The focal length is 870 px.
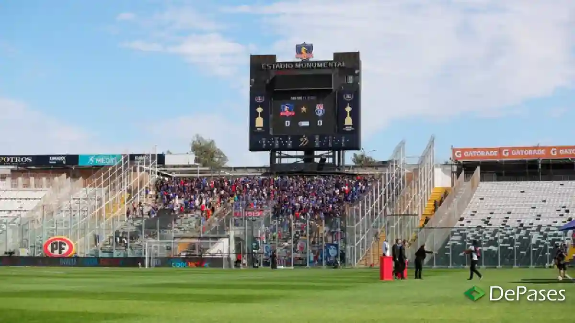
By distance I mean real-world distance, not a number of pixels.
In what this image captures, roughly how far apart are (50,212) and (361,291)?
44.3 metres

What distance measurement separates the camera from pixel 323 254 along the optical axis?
5759 centimetres

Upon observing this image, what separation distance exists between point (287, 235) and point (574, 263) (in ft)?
63.3

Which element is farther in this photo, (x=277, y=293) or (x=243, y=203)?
(x=243, y=203)

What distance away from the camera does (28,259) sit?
60125 millimetres

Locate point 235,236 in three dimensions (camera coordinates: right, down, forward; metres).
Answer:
(-3.52, 5.11, 59.44)

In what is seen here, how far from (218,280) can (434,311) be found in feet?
59.5

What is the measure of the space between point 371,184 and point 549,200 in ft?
45.5

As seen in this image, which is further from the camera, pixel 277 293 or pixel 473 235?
pixel 473 235

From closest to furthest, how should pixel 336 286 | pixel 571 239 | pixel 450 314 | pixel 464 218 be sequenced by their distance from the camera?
pixel 450 314
pixel 336 286
pixel 571 239
pixel 464 218

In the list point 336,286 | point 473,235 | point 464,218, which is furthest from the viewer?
point 464,218

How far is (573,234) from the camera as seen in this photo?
42906 mm

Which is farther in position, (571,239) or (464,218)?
(464,218)

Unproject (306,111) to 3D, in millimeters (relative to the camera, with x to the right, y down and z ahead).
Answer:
(1323, -3482, 60812)

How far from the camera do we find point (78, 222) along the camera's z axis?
207 feet

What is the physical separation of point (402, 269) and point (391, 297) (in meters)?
13.6

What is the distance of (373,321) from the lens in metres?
14.9

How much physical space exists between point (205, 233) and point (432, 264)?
622 inches

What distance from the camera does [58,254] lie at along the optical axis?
6119 centimetres

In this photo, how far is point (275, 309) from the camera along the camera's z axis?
17.9m

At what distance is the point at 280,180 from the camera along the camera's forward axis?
2950 inches

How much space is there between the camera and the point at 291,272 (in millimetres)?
47188

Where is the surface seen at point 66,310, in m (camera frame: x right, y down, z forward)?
(-4.50, 3.03, 17.70)
